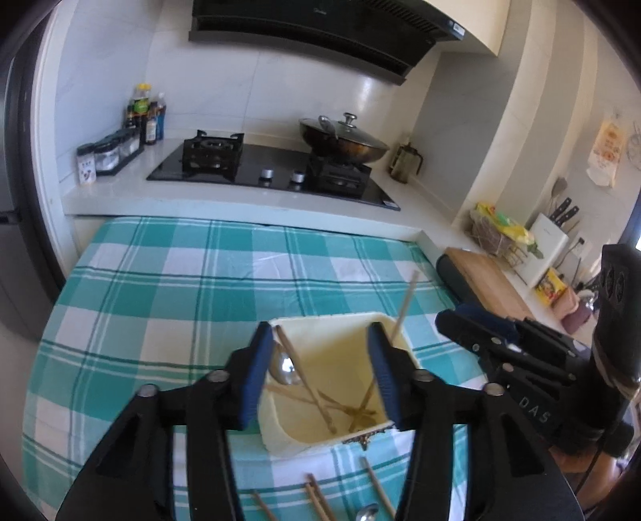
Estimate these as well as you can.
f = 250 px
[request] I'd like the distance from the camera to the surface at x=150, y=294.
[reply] I'd estimate 34.0 centimeters.
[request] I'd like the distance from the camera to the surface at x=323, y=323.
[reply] I'd estimate 25.9 centimeters.
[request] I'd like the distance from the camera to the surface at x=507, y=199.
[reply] I'd estimate 73.4 centimeters.
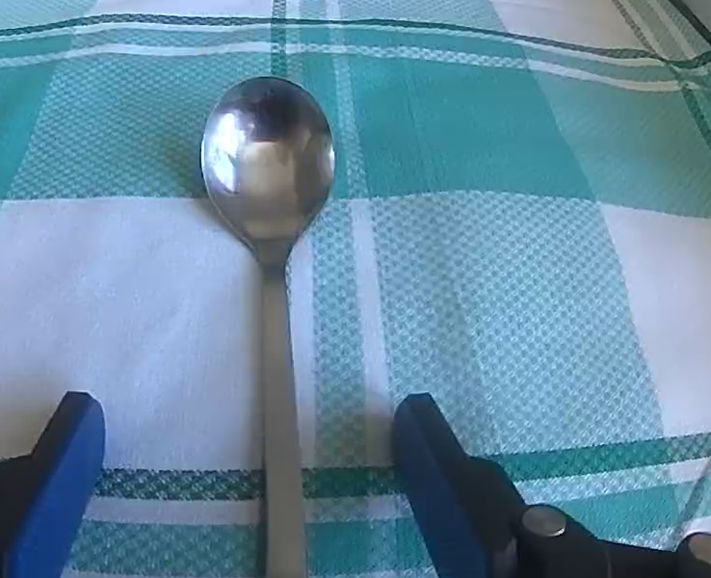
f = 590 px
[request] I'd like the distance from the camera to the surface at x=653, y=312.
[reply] I'd estimate 15.4 centimeters.
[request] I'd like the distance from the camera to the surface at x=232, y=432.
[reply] I'd estimate 12.0 centimeters.
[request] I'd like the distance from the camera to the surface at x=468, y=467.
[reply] I'd estimate 9.6 centimeters.
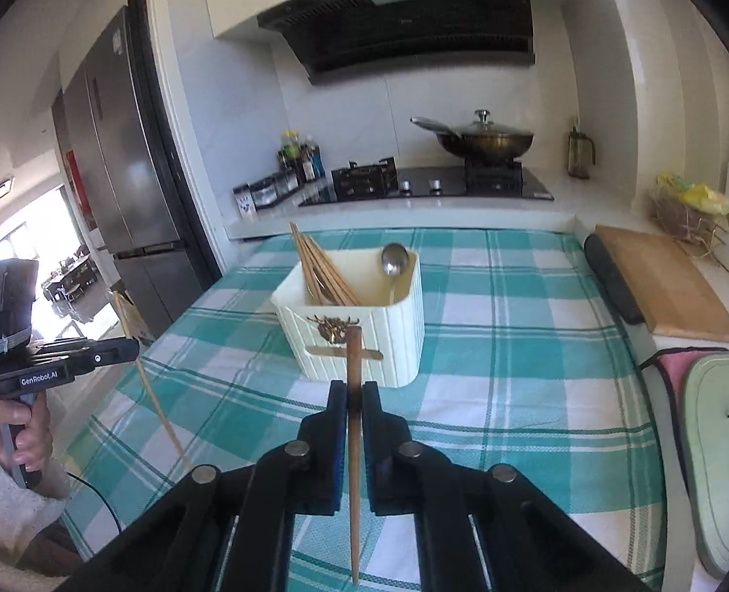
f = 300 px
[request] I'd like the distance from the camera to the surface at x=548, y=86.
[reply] I'd estimate 78.9 centimeters.
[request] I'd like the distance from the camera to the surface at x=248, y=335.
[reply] I'd estimate 49.0 centimeters.
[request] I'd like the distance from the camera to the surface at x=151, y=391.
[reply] I'd estimate 38.1 centimeters.
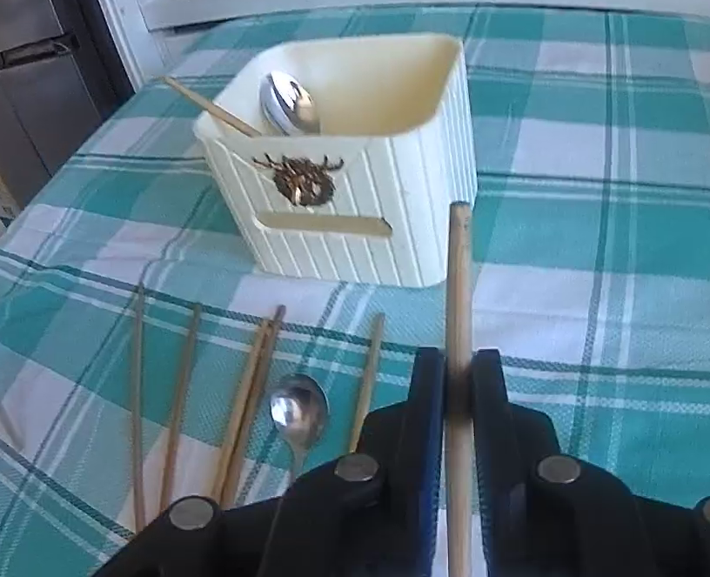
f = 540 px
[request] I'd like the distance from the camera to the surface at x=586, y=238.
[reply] I'd estimate 34.6 centimeters.
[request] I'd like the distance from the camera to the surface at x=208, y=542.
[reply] I'd estimate 6.4 centimeters.
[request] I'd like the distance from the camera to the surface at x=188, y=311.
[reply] I'd estimate 39.6 centimeters.
